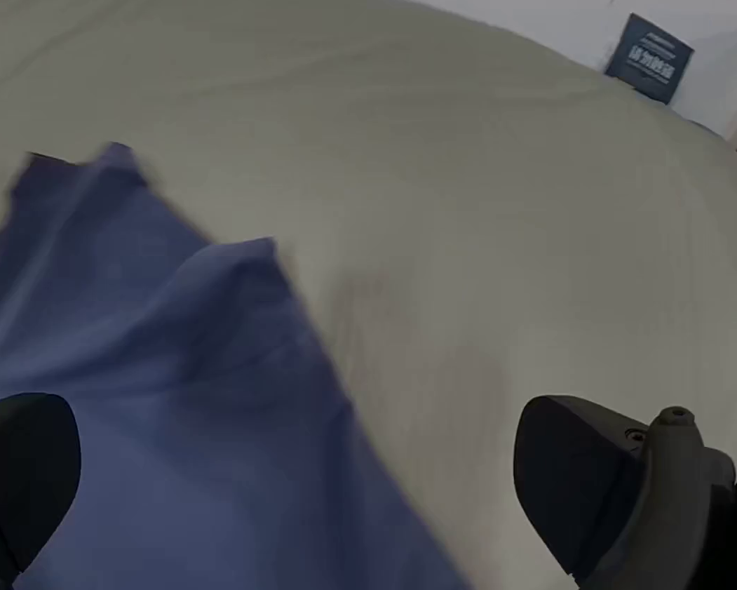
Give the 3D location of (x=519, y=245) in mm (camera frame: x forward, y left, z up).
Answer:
(270, -107, 31)

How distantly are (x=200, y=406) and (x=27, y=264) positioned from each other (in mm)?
131

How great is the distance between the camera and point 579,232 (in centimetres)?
29.3

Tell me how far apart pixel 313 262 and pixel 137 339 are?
0.106 m

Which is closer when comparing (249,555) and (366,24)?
(249,555)

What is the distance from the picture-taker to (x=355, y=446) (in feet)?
0.593

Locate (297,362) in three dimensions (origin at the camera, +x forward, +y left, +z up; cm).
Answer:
(19.3, 3.4, -3.4)

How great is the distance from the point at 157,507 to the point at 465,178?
11.31 inches

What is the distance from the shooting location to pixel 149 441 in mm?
149

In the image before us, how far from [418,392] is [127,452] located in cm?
13.9

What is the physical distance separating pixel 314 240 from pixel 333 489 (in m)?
0.139

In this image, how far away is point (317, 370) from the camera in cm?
19.5

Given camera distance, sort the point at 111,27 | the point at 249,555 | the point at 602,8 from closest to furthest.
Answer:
the point at 249,555
the point at 111,27
the point at 602,8

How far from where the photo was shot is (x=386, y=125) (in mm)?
313

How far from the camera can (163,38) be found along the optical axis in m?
0.330

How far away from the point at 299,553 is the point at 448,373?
0.115 metres

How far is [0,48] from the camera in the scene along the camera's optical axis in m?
0.269

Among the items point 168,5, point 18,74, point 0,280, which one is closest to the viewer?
point 0,280

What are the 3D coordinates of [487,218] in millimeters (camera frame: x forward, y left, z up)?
(277, -87, 52)

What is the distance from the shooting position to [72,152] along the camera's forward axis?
0.224m

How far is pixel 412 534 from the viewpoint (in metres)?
0.163

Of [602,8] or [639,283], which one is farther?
[602,8]

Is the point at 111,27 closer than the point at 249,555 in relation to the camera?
No
